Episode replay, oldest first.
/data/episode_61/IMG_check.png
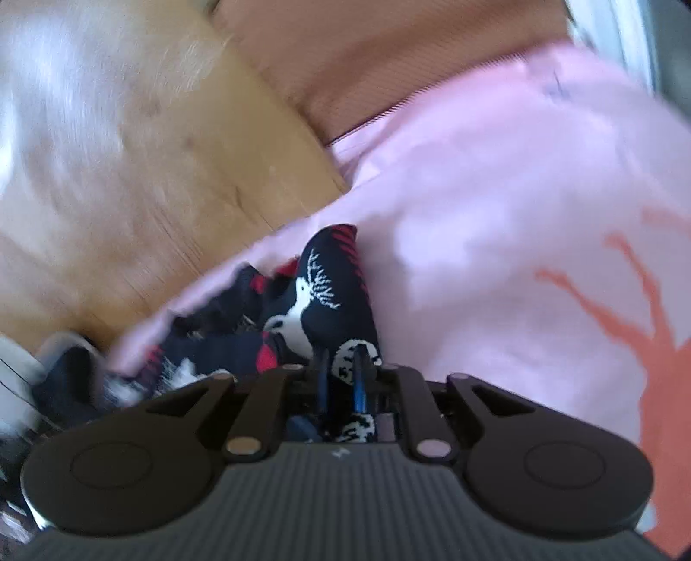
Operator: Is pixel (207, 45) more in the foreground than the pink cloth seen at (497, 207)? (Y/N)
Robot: N
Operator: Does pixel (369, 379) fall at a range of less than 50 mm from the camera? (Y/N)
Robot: N
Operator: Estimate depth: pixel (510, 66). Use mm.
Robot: 254 mm
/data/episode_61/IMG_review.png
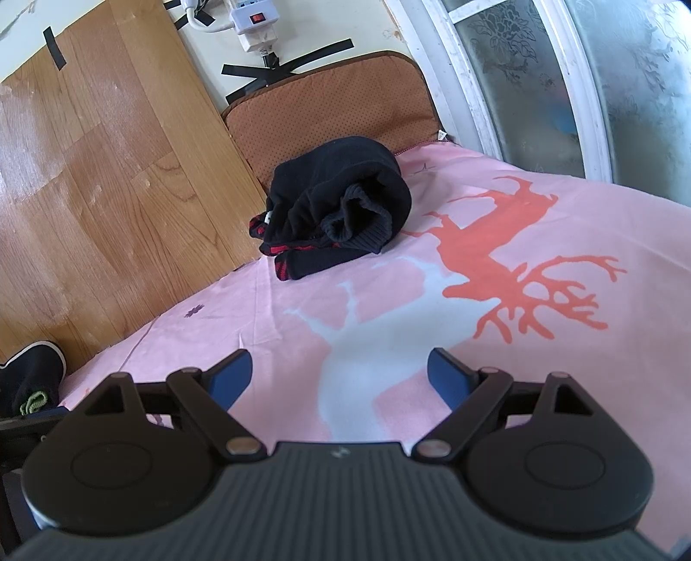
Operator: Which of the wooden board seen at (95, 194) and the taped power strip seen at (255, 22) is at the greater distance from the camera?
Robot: The wooden board
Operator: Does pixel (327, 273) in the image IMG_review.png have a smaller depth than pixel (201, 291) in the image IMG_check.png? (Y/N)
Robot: Y
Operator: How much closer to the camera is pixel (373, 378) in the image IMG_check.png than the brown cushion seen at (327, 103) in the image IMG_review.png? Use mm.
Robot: 382 mm
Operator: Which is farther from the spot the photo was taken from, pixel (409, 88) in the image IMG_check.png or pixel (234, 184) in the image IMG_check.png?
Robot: Pixel (234, 184) in the image IMG_check.png
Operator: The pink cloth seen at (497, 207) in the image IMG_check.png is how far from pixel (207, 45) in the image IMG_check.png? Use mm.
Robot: 301 mm
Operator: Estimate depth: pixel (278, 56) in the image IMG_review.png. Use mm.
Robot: 445 mm
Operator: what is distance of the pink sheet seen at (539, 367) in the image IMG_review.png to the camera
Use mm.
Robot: 127 mm
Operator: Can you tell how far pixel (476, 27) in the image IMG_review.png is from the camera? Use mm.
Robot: 380 mm
